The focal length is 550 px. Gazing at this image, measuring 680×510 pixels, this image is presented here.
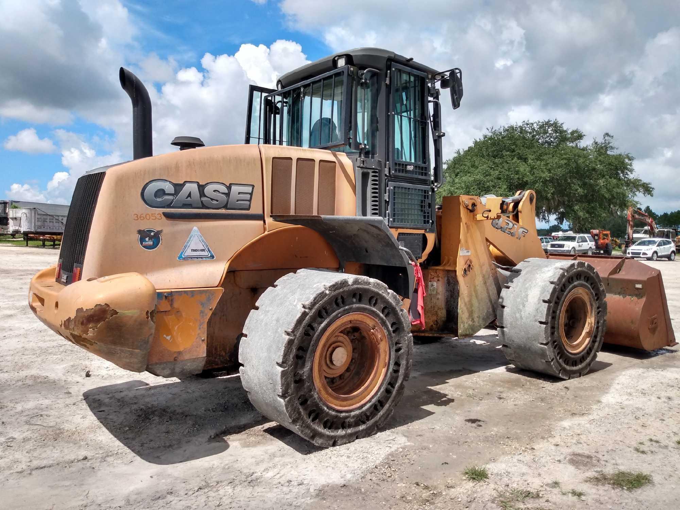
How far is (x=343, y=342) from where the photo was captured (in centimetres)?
431

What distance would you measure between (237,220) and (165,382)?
8.29 ft

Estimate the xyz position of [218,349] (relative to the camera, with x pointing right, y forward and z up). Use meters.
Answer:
(-1.01, 4.54, -0.79)

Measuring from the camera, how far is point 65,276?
4.39 meters

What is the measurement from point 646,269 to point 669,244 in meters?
34.3

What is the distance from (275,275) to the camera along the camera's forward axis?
474 cm

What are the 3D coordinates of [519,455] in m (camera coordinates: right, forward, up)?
(1.30, 3.98, -1.46)

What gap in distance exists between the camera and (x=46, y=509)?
322 centimetres

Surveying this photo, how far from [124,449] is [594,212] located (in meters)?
42.0

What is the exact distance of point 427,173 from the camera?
590 centimetres

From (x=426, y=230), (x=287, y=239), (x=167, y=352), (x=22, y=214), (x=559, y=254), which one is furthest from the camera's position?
(x=22, y=214)

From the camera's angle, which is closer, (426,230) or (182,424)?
(182,424)

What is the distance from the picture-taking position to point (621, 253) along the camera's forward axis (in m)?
44.2

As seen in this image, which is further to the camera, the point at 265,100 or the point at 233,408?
the point at 265,100

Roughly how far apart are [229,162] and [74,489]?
2.51 metres

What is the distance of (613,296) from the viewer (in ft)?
24.3

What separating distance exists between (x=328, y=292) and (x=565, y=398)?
9.73 feet

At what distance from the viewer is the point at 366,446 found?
4.09m

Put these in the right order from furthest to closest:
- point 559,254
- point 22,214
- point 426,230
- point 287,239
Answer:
point 22,214, point 559,254, point 426,230, point 287,239

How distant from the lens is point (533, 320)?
589 cm

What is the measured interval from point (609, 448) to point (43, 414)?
4723 millimetres

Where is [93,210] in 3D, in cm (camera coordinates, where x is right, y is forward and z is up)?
(-182, 404, 32)

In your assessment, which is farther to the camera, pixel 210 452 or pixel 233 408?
pixel 233 408
